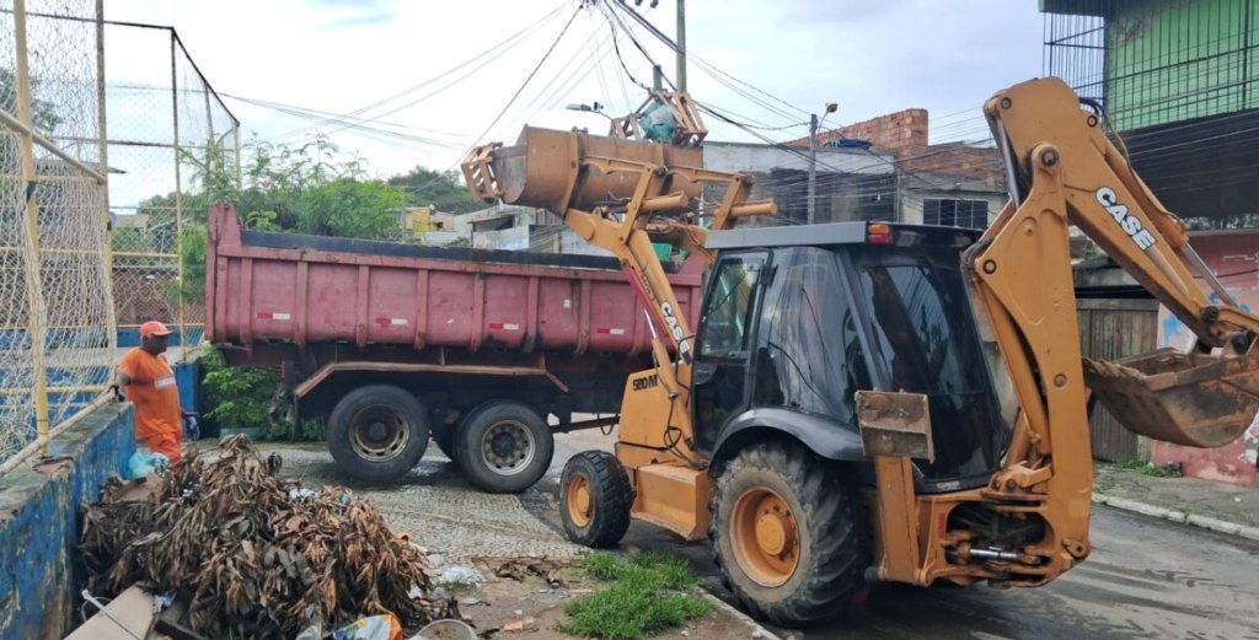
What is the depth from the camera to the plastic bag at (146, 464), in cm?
539.1
